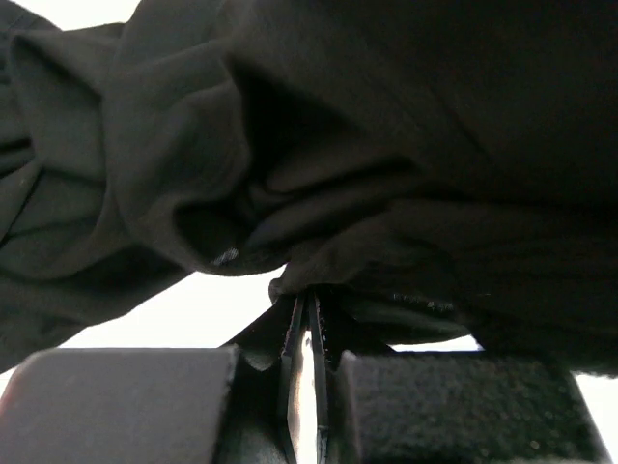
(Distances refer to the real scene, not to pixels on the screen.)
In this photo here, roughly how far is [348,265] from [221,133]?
60 mm

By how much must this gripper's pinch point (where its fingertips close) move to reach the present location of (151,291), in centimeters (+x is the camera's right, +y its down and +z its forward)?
(-6.9, 0.7, 1.8)

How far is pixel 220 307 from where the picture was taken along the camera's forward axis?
20.3 cm

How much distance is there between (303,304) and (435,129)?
0.060 metres

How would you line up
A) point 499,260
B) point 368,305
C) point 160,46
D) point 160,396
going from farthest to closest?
point 160,46 → point 368,305 → point 499,260 → point 160,396

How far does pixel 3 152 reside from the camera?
0.514ft

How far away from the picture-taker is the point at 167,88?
0.134 meters

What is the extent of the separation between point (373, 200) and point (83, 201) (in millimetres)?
126

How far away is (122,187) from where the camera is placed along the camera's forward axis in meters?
0.138

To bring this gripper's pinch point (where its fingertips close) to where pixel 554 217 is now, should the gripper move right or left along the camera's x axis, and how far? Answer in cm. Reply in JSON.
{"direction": "right", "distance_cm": 5.4}

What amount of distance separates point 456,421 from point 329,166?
3.38 inches

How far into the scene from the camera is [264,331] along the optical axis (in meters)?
0.089

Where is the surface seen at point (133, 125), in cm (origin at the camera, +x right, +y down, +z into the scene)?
(-6.5, -4.1, 13.8)

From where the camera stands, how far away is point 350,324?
0.093 m

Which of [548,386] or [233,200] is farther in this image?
[233,200]

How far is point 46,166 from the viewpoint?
15.3 centimetres

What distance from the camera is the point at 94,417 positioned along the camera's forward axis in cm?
3.1

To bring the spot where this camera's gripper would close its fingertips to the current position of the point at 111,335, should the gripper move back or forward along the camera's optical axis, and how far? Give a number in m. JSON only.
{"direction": "forward", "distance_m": 0.039}

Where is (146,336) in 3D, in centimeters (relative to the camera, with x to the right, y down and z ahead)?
(-8.4, 5.1, 19.3)

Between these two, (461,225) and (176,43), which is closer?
(461,225)

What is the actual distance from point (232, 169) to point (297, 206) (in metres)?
0.027

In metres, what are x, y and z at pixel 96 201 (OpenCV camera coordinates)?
(-0.090, -0.015, 0.158)

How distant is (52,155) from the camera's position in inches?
5.96

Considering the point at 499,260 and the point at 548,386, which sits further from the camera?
the point at 499,260

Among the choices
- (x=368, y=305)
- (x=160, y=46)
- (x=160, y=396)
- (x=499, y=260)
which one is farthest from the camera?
(x=160, y=46)

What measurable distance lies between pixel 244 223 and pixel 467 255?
76 mm

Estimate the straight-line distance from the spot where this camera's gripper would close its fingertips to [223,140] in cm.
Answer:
6.2
